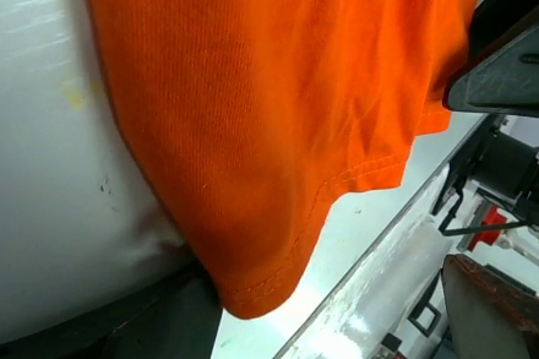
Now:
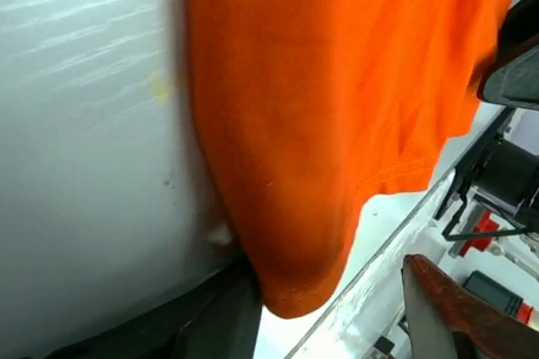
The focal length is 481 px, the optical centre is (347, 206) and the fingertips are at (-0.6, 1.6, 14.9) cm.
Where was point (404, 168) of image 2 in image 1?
[373, 165]
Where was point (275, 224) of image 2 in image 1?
[217, 225]
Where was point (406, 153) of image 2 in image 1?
[372, 151]
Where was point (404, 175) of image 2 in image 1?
[374, 173]
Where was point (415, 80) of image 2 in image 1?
[369, 76]
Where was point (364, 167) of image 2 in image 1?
[326, 166]
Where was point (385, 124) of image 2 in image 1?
[342, 123]
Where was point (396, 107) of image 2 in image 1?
[351, 106]
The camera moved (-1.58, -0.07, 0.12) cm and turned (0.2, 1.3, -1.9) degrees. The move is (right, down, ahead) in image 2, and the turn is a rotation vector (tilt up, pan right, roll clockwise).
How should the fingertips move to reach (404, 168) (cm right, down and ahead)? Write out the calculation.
Same point in image 1: (373, 165)
Lens distortion: small
With the camera's turn undone = (373, 165) rotated by (-0.2, -1.3, 1.9) degrees = (363, 167)
Parallax in x = 363 - 404 = -41 px
Pixels from centre = 363 - 347 = 16 px
Depth = (focal length * move right - pixels from centre * move ahead) / parallax = (481 * (-1.58) - 16 * 0.12) / (-41) = (-759.98 - 1.92) / (-41) = -761.9 / (-41) = 18.6 cm
Right of the camera = (x - centre x) * depth / focal length = (404 - 347) * 18.6 / 481 = 2.2 cm
Down from the camera = (y - centre y) * depth / focal length = (168 - 206) * 18.6 / 481 = -1.5 cm
From the fingertips = (right, down, depth) - fingertips = (2.2, -1.5, 18.6) - (-0.6, 1.6, 14.9) = (2.8, -3.1, 3.7) cm
Would closing now pinch that exact spot? no
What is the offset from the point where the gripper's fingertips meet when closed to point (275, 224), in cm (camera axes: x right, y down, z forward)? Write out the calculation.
Same point in image 1: (217, 225)
Lens distortion: small
With the camera's turn undone = (217, 225) rotated by (-0.2, -1.3, 1.9) degrees = (205, 222)
Parallax in x = 205 - 275 = -70 px
Pixels from centre = 205 - 347 = -142 px
Depth = (focal length * move right - pixels from centre * move ahead) / parallax = (481 * (-1.58) - (-142) * 0.12) / (-70) = (-759.98 - (-17.04)) / (-70) = -742.94 / (-70) = 10.6 cm
Right of the camera = (x - centre x) * depth / focal length = (275 - 347) * 10.6 / 481 = -1.6 cm
Down from the camera = (y - centre y) * depth / focal length = (224 - 206) * 10.6 / 481 = 0.4 cm
From the fingertips = (right, down, depth) - fingertips = (-1.6, 0.4, 10.6) - (-0.6, 1.6, 14.9) = (-1.0, -1.2, -4.3) cm
Would closing now pinch that exact spot? no
